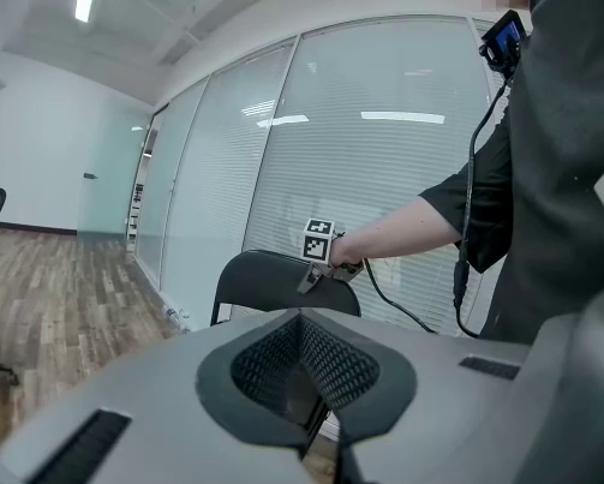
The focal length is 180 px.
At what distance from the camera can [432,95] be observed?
0.552 meters

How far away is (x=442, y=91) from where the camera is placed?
528 millimetres

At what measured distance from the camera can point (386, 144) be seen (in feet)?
2.204

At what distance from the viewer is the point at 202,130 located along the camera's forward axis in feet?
4.442

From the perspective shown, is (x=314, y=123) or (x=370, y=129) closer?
(x=370, y=129)

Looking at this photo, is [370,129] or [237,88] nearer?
[370,129]

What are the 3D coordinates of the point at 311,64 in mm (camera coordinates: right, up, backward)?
(66, 1118, -831)

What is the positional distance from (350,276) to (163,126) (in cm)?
309.1

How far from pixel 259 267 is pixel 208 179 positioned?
1.083 metres

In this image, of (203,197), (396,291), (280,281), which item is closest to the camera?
(280,281)

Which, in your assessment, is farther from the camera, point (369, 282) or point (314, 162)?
point (314, 162)

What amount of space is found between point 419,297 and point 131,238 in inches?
172.93

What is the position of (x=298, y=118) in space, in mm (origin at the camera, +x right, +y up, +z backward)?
(-19, 693, -877)

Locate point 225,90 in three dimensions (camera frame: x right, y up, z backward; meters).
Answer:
(-0.707, 1.367, -1.241)

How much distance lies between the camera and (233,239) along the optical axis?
1080mm

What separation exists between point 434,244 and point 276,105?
1.156 metres

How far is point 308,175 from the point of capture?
85.0cm

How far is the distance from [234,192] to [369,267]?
96.4 centimetres

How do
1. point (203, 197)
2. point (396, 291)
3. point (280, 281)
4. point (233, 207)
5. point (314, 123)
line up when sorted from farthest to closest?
point (203, 197), point (233, 207), point (314, 123), point (396, 291), point (280, 281)

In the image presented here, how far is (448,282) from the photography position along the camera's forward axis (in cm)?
58.2

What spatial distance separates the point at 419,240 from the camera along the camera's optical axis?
32.1cm

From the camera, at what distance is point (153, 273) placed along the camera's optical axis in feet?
5.828

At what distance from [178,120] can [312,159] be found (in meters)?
2.076
